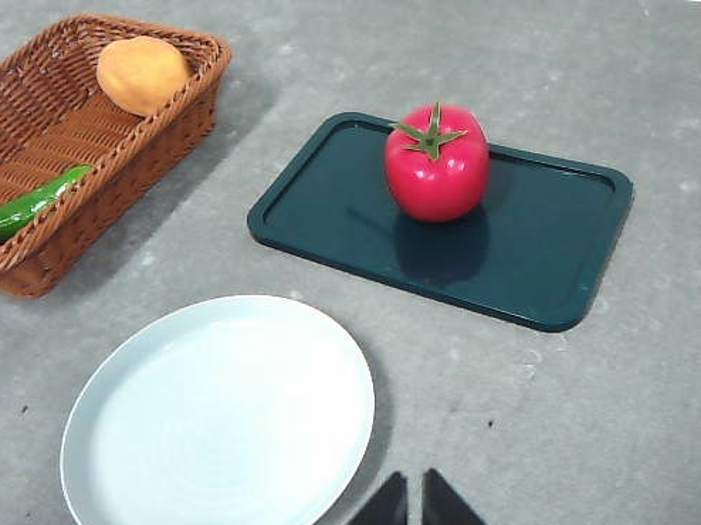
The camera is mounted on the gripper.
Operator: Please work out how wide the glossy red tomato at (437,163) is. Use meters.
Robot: 0.074 m
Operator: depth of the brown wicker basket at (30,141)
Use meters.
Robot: 0.576 m
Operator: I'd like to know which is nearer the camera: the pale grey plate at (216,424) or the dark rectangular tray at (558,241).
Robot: the pale grey plate
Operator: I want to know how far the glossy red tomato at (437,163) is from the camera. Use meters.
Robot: 0.438 m
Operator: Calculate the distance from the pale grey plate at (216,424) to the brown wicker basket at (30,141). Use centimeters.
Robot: 36.8 cm
